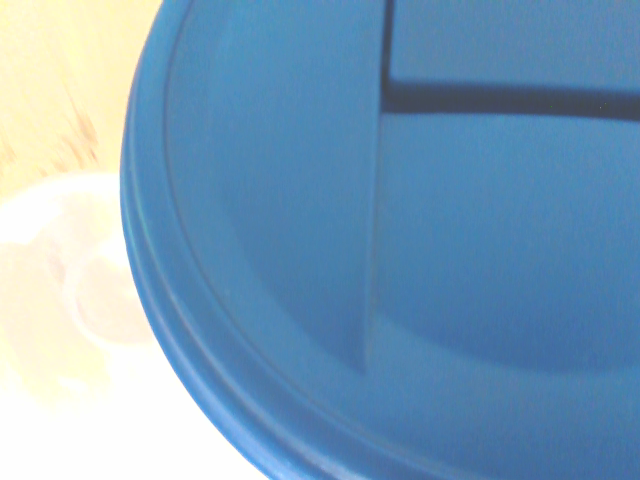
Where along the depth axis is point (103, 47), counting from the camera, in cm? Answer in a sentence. The estimated depth of point (103, 47) from the camera is 39 cm.
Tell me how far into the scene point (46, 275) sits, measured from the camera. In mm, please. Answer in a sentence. The z-distance from the camera to point (46, 275) is 392 mm.
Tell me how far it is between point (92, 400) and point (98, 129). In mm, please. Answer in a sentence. The actual distance between point (92, 400) and point (98, 129) is close to 179 mm.
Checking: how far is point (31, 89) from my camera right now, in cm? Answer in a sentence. The range from the camera to point (31, 89) is 38 cm.
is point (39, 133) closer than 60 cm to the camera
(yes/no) Yes.
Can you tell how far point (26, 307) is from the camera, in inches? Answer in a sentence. Point (26, 307) lies at roughly 15 in from the camera.
